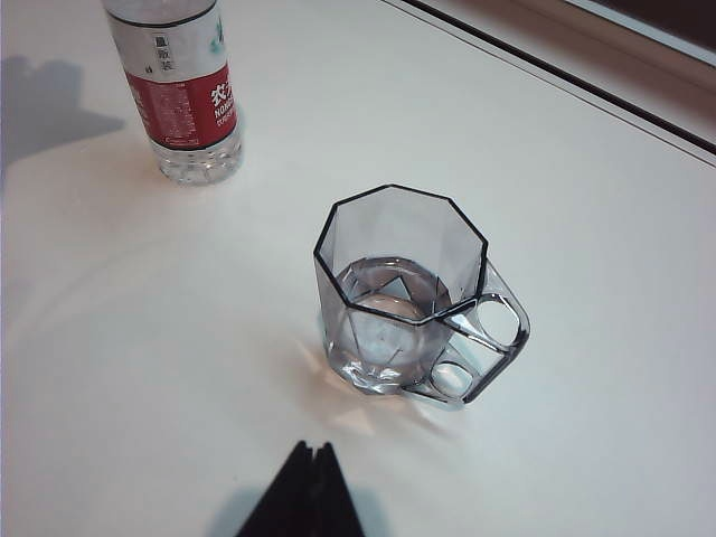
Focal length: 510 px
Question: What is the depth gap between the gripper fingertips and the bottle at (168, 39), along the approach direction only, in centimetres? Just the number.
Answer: 24.2

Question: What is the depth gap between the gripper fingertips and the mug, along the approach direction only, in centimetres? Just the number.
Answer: 19.1

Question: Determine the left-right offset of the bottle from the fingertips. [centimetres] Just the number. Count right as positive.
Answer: -10.4

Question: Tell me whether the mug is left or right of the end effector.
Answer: right

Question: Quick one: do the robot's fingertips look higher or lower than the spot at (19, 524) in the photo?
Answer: higher

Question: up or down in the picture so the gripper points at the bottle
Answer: up

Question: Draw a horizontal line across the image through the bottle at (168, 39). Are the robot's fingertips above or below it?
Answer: below

